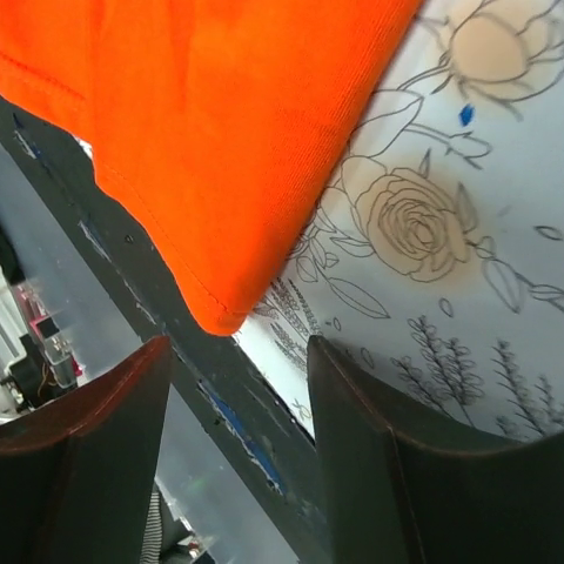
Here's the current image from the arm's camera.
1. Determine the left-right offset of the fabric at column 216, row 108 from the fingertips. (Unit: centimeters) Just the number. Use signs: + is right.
-0.5
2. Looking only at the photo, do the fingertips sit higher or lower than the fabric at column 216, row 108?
lower
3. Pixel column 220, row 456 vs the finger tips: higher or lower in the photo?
lower
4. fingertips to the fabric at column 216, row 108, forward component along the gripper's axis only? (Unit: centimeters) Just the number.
2.8
